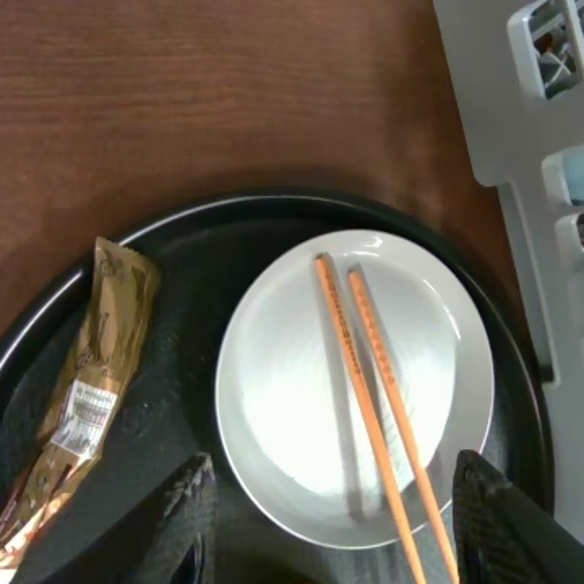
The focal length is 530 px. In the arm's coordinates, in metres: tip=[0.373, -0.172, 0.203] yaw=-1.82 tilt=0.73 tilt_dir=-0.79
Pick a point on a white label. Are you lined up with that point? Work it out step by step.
White label: pixel (90, 399)
Spot straight below the gripper: (172, 406)
Gap right in the image ≈ -0.041 m
Gap up in the image ≈ 0.005 m
Image right, in the arm's axes = (cos(yaw), sin(yaw)) = (cos(-1.82), sin(-1.82)) = (-0.247, -0.969)
Image up, in the arm's axes = (-sin(yaw), cos(yaw)) = (0.969, -0.247)
Move = gap right × image right + gap up × image up = -0.041 × (-0.247, -0.969) + 0.005 × (0.969, -0.247) = (0.015, 0.038) m
New position = tip + move = (0.373, -0.172) + (0.015, 0.038) = (0.388, -0.134) m
Length of the move = √(0.015² + 0.038²) = 0.041 m
Lined up (within 0.02 m)? 0.041 ≥ 0.02, so no
